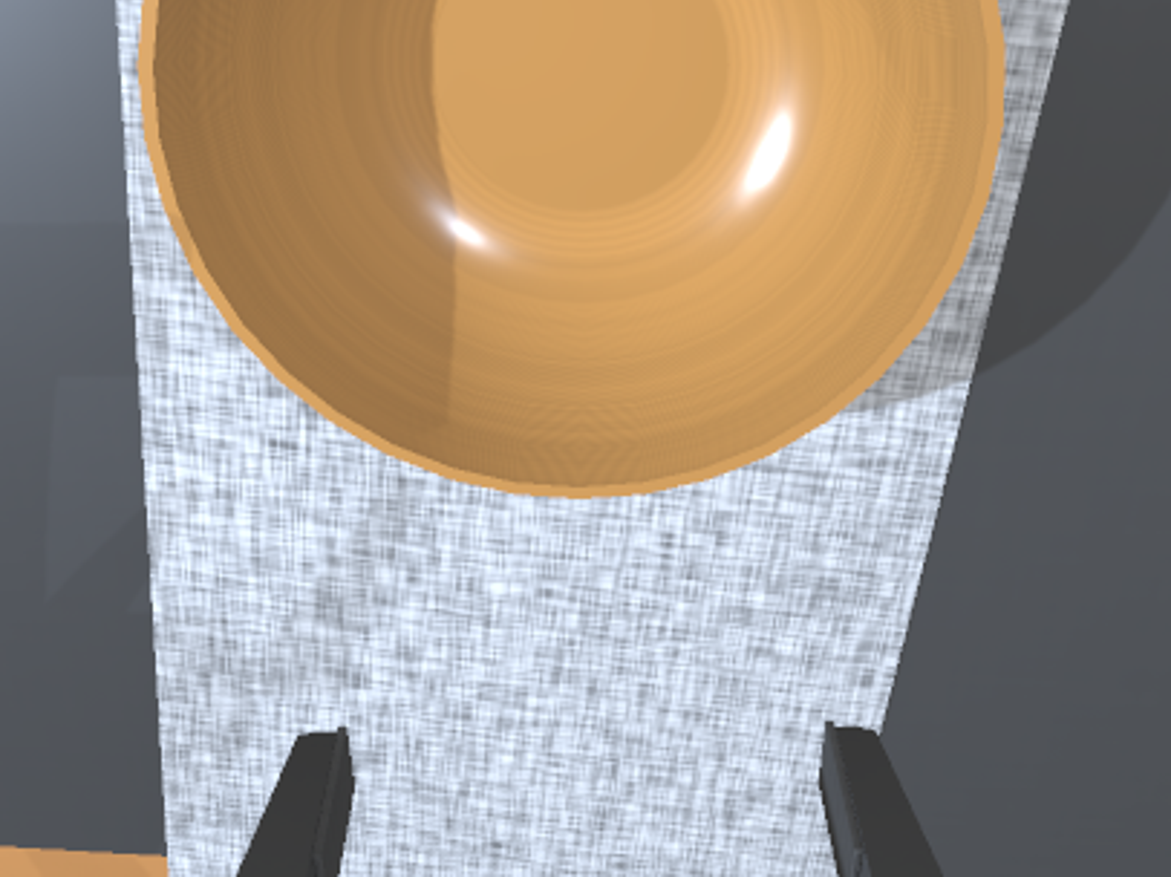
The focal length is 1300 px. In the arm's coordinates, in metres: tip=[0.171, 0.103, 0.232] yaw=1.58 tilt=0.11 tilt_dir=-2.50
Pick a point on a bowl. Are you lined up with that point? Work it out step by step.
Bowl: pixel (572, 134)
Spot straight below the gripper: (633, 174)
Gap right in the image ≈ -0.014 m
Gap up in the image ≈ 0.009 m
Image right, in the arm's axes = (cos(yaw), sin(yaw)) = (cos(1.58), sin(1.58)) = (-0.009, 1.000)
Image up, in the arm's axes = (-sin(yaw), cos(yaw)) = (-1.000, -0.009)
Move = gap right × image right + gap up × image up = -0.014 × (-0.009, 1.000) + 0.009 × (-1.000, -0.009) = (-0.009, -0.014) m
Target = tip + move = (0.171, 0.103) + (-0.009, -0.014) = (0.162, 0.089) m
Length of the move = √((-0.009)² + (-0.014)²) = 0.017 m
Lined up (within 0.02 m)? 0.017 < 0.02, so yes
